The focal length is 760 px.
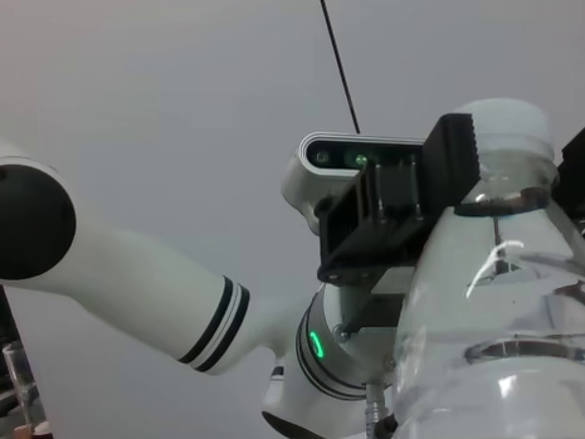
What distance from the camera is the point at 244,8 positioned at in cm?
77.4

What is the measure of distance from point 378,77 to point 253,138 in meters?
0.143

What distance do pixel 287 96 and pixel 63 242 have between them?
1.413 ft

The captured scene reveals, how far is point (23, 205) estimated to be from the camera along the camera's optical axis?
38.0cm

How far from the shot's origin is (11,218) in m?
0.378

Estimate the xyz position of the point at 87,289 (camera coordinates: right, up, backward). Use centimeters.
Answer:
(-10.7, -3.7, -40.4)

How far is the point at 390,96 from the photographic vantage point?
30.60 inches

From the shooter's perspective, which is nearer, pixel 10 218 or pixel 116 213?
pixel 10 218

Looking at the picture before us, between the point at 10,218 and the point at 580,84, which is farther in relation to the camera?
the point at 580,84

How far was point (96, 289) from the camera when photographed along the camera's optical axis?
0.406m

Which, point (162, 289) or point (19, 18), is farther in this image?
point (19, 18)

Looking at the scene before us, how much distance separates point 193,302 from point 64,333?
1.389 ft

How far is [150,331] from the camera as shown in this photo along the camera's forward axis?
42.2cm

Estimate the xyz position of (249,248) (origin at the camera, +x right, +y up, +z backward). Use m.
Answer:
(-0.045, -0.030, -0.796)

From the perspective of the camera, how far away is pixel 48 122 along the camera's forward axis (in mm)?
788

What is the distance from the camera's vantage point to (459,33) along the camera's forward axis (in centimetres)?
76.9

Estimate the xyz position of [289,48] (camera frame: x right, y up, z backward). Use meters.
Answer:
(-0.002, 0.174, -0.776)

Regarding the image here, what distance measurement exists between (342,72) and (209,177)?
0.175 metres

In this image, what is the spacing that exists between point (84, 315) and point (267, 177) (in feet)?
0.771

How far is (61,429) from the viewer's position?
32.22 inches

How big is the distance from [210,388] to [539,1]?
0.521 meters
